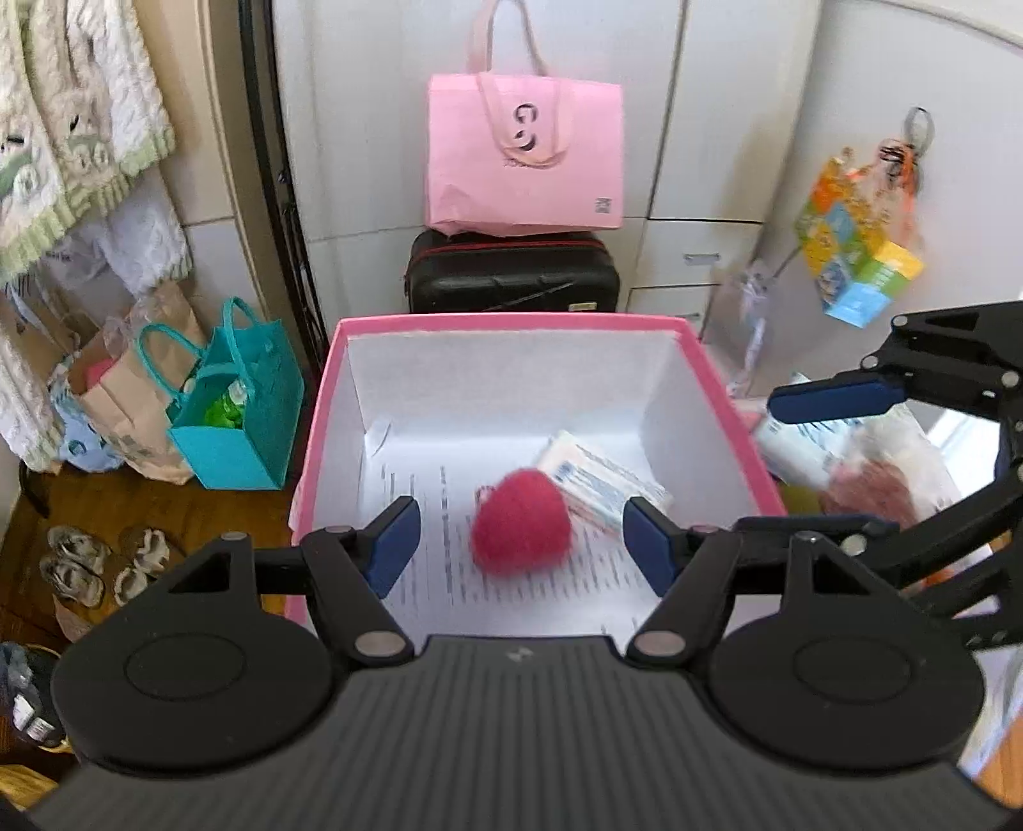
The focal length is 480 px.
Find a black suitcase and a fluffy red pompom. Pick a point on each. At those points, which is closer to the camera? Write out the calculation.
Black suitcase: at (463, 272), depth ≈ 72.8 cm
Fluffy red pompom: at (520, 526), depth ≈ 25.4 cm
Compare the depths: 25.4 < 72.8
Closer to the camera: fluffy red pompom
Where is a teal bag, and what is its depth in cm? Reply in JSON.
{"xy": [250, 457], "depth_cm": 72.2}
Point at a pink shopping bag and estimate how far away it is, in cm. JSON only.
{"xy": [523, 151], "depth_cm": 67.5}
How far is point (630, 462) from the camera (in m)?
0.324
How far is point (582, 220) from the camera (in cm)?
73.1
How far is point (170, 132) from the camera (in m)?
0.568
